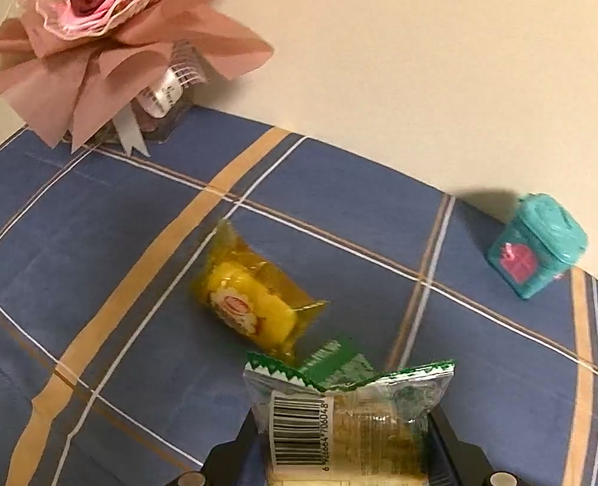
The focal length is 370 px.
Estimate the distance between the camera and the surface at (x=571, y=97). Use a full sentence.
The surface at (x=571, y=97) appears at a camera distance of 28.5 centimeters.
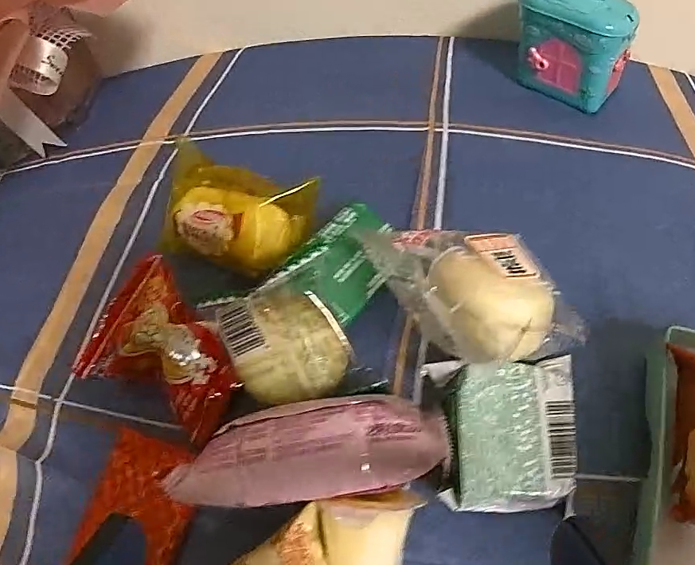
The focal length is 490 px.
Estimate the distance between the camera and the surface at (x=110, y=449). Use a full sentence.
The surface at (x=110, y=449) appears at a camera distance of 22.4 centimeters.
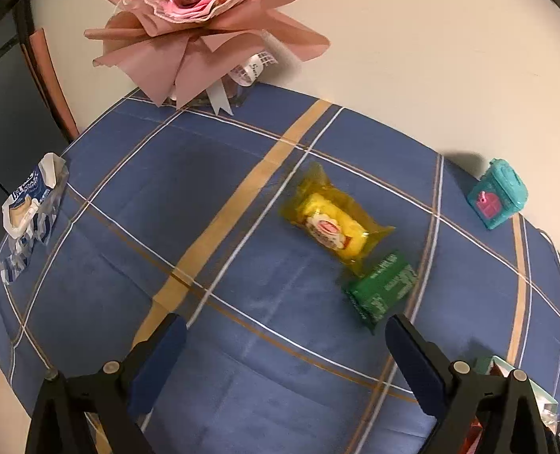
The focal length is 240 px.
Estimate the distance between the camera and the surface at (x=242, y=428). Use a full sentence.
The surface at (x=242, y=428) appears at a camera distance of 15.9 centimeters.
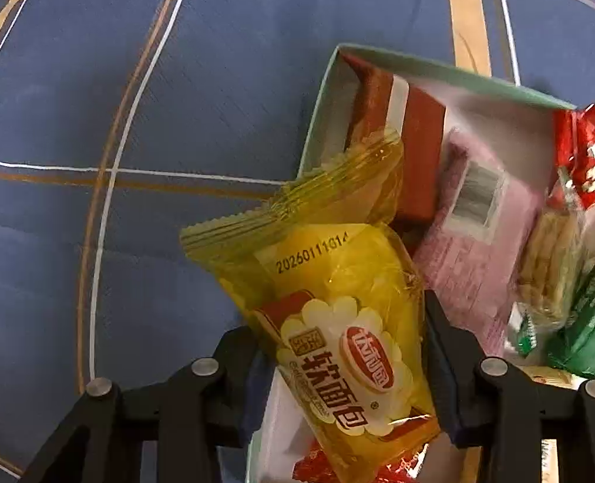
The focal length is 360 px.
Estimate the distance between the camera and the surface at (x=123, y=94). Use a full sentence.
The surface at (x=123, y=94) appears at a camera distance of 19.0 centimeters.
